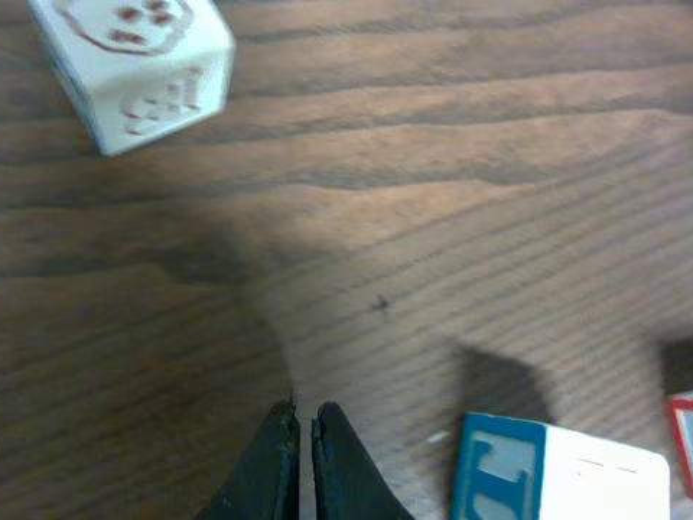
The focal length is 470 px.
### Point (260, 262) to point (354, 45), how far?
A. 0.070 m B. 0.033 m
A. 0.070 m

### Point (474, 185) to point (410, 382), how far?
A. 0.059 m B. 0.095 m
A. 0.059 m

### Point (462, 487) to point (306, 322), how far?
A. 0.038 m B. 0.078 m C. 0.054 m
C. 0.054 m

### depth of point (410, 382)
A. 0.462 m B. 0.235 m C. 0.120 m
C. 0.120 m

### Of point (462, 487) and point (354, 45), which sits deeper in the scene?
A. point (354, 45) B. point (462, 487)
A. point (354, 45)

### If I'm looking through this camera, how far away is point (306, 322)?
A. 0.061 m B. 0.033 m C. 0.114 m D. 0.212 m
C. 0.114 m

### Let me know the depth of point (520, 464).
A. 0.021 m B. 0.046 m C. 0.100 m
C. 0.100 m

